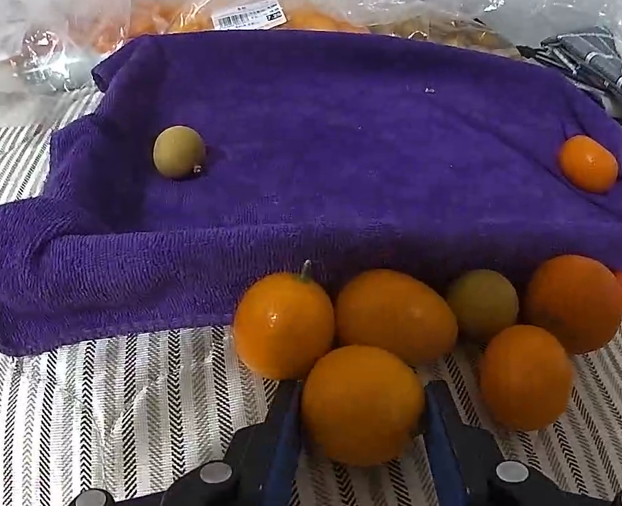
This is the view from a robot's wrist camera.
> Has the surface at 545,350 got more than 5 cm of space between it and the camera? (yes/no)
yes
